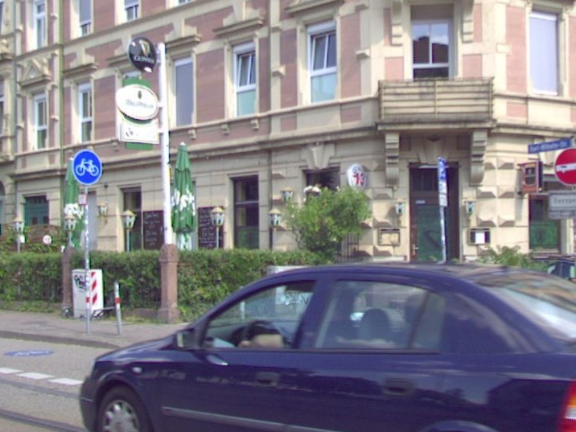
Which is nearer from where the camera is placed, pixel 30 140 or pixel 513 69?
pixel 513 69

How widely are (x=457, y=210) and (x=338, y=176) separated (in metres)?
3.55

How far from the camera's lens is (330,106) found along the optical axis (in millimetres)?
20593

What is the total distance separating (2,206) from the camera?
31942 millimetres

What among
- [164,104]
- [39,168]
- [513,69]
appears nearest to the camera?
[164,104]

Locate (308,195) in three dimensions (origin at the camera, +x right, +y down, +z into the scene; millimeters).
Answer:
(548, -517, 21438)

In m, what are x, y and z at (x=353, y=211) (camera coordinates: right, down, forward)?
(1.51, -0.11, 18.65)

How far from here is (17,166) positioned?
3059 centimetres

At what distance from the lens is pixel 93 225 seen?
27.9m

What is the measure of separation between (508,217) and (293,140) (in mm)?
5801

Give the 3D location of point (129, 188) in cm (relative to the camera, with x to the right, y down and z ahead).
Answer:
(-525, -88, 2652)

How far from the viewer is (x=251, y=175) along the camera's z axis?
22975mm

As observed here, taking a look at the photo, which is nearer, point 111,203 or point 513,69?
point 513,69

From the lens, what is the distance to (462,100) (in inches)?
727

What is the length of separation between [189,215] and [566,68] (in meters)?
10.3

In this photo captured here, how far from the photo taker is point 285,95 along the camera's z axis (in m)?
21.7

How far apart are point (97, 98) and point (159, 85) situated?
38.4 feet

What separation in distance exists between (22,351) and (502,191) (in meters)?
12.0

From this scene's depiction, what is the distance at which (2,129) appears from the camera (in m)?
32.0

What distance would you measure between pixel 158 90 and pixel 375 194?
19.9 feet

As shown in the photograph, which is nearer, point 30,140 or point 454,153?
point 454,153

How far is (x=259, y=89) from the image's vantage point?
22.5 meters

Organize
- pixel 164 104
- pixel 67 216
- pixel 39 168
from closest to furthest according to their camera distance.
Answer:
pixel 164 104 → pixel 67 216 → pixel 39 168
